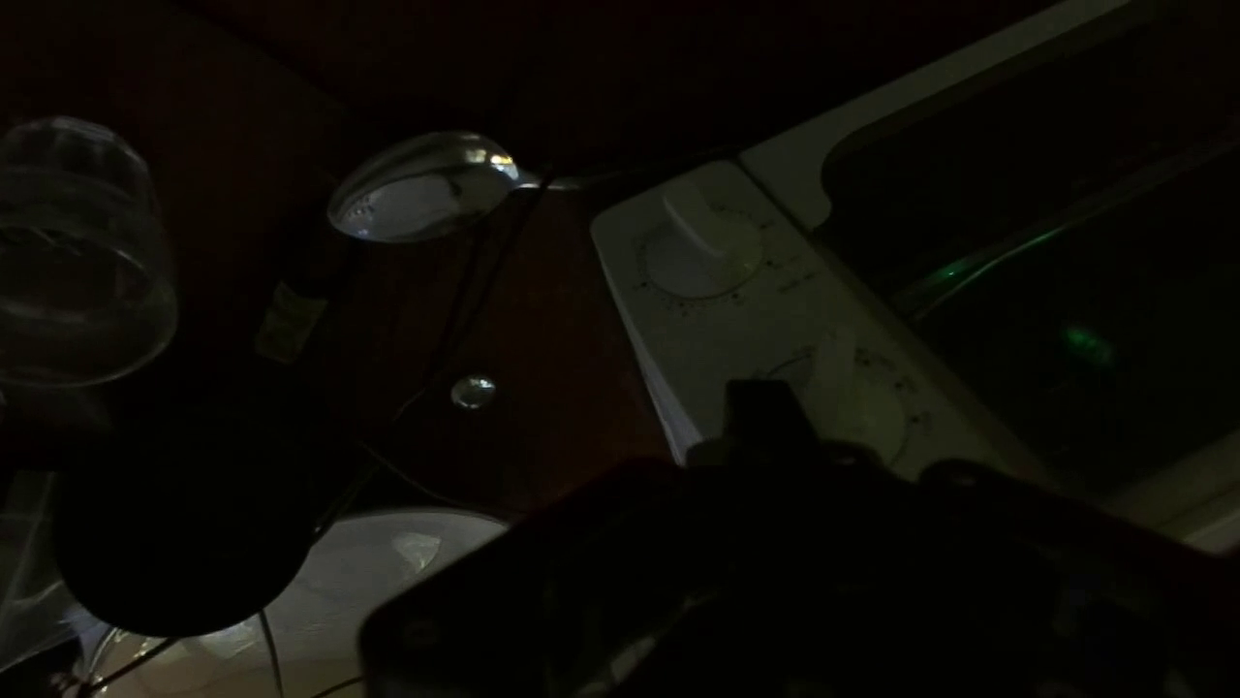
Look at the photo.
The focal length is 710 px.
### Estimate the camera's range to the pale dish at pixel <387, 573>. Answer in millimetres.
402 millimeters from the camera.

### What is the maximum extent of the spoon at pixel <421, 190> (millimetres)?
59 millimeters.

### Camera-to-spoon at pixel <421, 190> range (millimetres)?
Maybe 228 millimeters.

